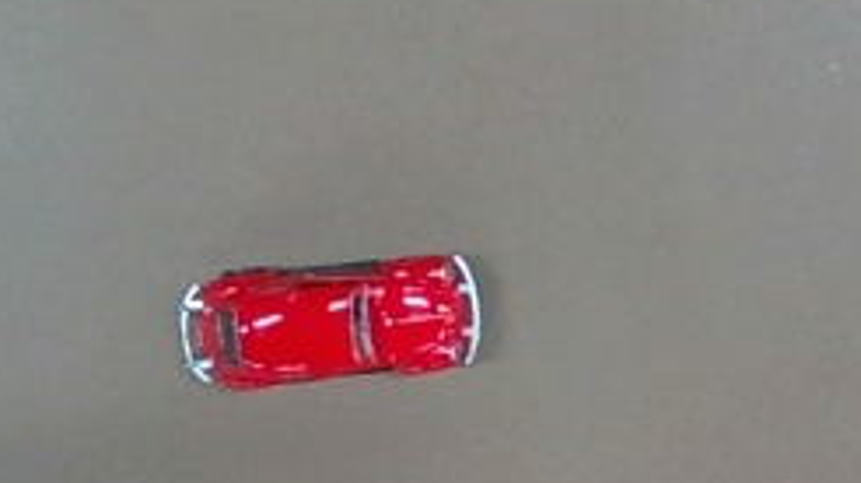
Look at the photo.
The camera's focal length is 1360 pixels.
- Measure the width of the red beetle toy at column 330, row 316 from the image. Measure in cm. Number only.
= 4.2
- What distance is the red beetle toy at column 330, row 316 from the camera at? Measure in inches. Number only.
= 20.5
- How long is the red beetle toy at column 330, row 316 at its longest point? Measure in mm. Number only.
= 119
